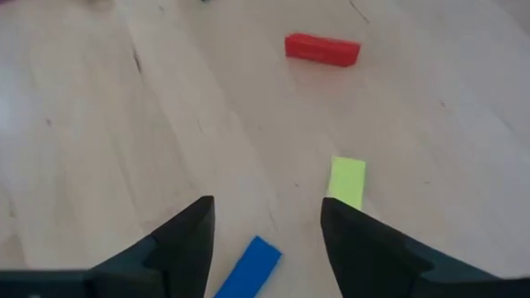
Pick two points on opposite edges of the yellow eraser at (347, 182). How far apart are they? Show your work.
Physical size ≈ 2.1 cm
Edge pixels: (329, 180), (364, 185)
Size in the image = √((364 - 329)² + (185 - 180)²) = 35 px
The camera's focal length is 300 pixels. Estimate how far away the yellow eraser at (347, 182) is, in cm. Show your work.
Depth = focal length · physical size / size in the image = 300 · 2.1 / 35 = 18.0 cm
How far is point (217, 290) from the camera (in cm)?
18.9
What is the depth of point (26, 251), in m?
0.223
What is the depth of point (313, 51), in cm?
20.7
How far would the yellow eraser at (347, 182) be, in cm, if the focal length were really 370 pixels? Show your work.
Depth = focal length · physical size / size in the image = 370 · 2.1 / 35 = 22.2 cm
